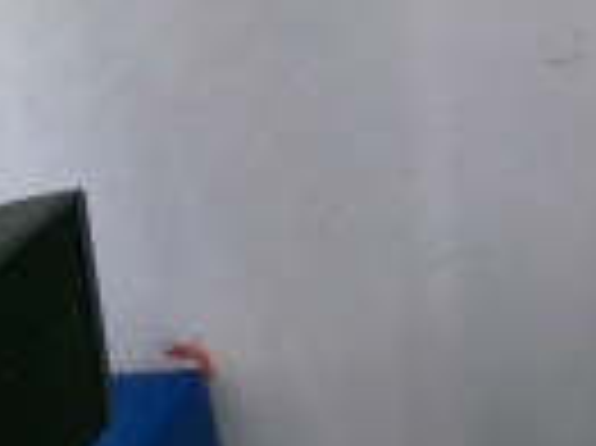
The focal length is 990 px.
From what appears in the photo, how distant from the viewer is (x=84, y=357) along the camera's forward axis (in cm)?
10.2

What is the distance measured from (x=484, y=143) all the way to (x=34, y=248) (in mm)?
116

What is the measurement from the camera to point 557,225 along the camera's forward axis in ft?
0.630

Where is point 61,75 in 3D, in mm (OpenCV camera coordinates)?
(-45, -29, 203)

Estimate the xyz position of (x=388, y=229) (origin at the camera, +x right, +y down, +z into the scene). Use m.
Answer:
(0.019, 0.001, 0.199)

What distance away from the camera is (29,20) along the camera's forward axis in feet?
0.659

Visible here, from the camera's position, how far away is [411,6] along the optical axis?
0.607 feet

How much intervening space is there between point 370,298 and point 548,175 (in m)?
0.045

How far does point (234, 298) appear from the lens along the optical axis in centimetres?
21.0

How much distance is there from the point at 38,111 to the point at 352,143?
0.062 metres

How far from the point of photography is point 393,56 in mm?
189

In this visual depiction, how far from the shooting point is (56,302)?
0.096 metres

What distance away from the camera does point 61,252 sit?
3.82 inches

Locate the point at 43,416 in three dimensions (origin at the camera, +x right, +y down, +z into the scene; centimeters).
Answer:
(-2.2, 1.7, 9.3)

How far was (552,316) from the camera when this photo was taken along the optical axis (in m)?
0.198

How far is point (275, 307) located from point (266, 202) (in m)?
0.023

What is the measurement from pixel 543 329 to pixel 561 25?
6.3 cm
